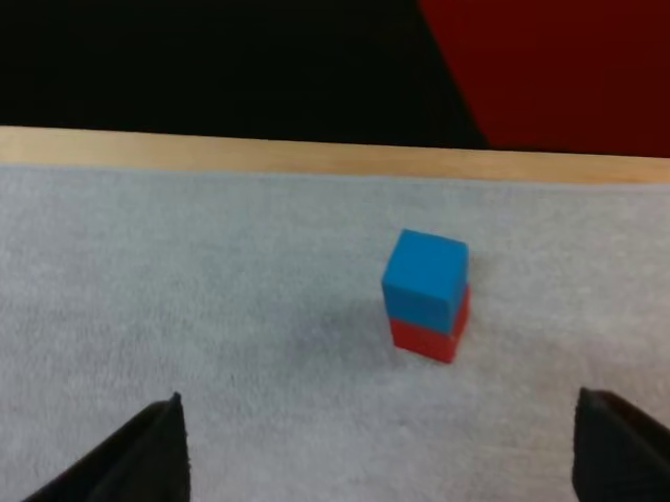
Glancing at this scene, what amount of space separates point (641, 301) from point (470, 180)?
148 millimetres

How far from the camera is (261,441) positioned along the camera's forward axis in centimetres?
39.3

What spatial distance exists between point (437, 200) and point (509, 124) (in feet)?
1.347

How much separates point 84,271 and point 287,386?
196 millimetres

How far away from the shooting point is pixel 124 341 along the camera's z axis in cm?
45.0

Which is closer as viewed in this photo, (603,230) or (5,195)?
(603,230)

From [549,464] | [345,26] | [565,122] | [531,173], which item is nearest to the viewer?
[549,464]

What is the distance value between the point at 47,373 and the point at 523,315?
32.6 centimetres

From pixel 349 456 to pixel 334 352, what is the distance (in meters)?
0.069

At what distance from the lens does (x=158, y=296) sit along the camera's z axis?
46.7 centimetres

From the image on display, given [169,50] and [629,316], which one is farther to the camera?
[169,50]

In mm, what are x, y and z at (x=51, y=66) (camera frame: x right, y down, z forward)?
(-374, -251, 826)

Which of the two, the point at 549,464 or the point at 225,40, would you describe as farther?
the point at 225,40

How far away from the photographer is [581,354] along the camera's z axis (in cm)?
39.4

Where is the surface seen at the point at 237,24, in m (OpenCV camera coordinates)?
(-0.123, -0.277, 0.750)

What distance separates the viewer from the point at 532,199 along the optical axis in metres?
0.465

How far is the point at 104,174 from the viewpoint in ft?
1.804

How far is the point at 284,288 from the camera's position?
0.454 metres

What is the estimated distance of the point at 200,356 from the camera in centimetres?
43.4

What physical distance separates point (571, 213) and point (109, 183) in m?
0.371

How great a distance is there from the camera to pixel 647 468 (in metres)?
0.083

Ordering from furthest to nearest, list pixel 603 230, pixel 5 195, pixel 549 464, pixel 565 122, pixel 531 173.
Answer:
pixel 565 122, pixel 5 195, pixel 531 173, pixel 603 230, pixel 549 464

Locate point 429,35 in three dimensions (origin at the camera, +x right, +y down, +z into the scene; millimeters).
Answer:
(99, -258, 732)
